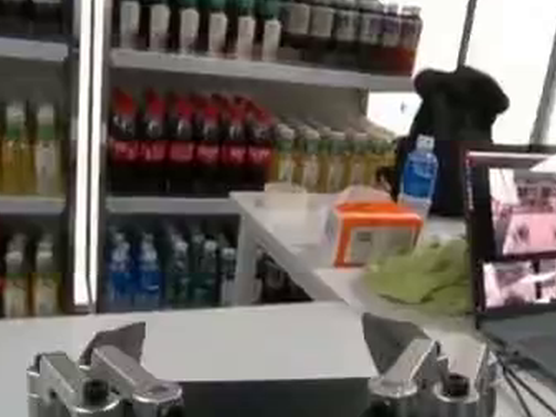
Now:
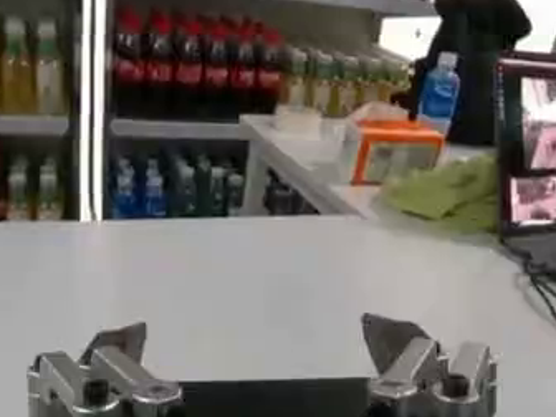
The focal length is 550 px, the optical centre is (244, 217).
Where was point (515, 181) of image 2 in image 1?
[488, 266]
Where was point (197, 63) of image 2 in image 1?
[189, 142]
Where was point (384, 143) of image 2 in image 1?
[364, 227]
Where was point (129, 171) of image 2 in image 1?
[125, 245]
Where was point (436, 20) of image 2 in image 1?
[417, 98]
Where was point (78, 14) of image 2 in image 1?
[76, 99]
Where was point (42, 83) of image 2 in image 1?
[40, 164]
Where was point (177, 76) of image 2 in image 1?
[170, 155]
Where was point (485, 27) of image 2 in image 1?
[464, 105]
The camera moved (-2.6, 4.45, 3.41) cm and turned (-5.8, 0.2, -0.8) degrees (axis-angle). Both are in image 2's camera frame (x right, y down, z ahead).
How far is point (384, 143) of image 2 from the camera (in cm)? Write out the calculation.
Same point in image 1: (364, 227)
Lens distortion: small
Corrected for the turn = (364, 227) rotated by (5.8, -0.2, 0.8) degrees = (363, 173)
Disparity in y = 173 - 143 = 30 px
Pixels from centre = 173 - 217 = -44 px
Depth = (focal length · move down - pixels from centre · move ahead) / disparity = (550 · 4.45 - (-44) · 3.41) / 30 = (2447.5 - (-150.04)) / 30 = 2597.54 / 30 = 86.6 cm
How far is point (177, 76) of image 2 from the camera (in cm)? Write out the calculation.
Same point in image 1: (170, 155)
Lens distortion: small
Corrected for the turn = (170, 155) rotated by (5.8, -0.2, 0.8) degrees = (168, 97)
Disparity in y = 97 - 76 = 21 px
Pixels from centre = 97 - 217 = -120 px
Depth = (focal length · move down - pixels from centre · move ahead) / disparity = (550 · 4.45 - (-120) · 3.41) / 21 = (2447.5 - (-409.2)) / 21 = 2856.7 / 21 = 136.0 cm
